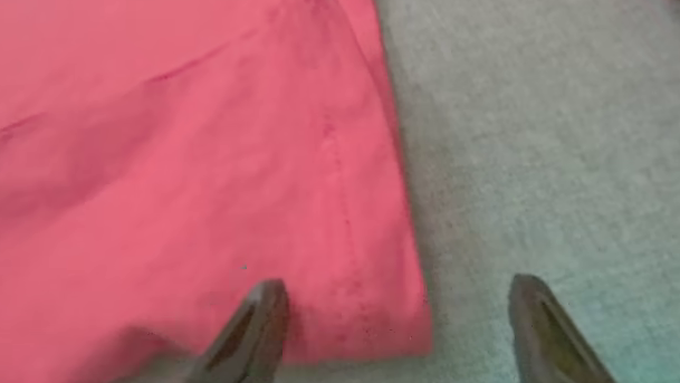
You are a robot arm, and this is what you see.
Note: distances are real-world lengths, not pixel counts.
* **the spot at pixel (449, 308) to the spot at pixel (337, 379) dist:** 2.7 cm
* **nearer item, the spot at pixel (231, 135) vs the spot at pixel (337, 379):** the spot at pixel (337, 379)
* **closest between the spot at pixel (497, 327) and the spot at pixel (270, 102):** the spot at pixel (497, 327)
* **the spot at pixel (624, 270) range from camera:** 10.7 cm
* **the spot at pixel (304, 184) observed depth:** 13.0 cm
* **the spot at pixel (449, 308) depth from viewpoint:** 11.2 cm
